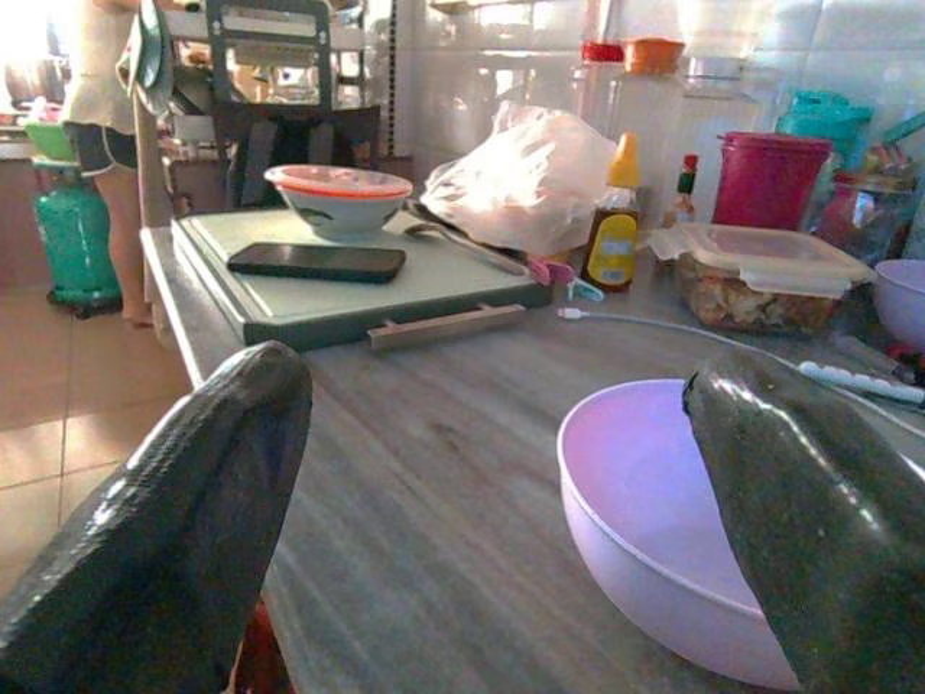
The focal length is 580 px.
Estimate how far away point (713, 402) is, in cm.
8.9
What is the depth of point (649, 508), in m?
0.251
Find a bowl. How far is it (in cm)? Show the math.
Pixel: (341, 201)
Edge pixels: (283, 197), (400, 208)
Apparent span = √((400 - 283)² + (208 - 197)²) = 118 px
Actual span ≈ 12.4 cm
Distance from the camera = focal length × actual span / apparent span = 580 × 12.4 / 118 = 60.9 cm
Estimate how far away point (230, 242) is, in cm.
62.0
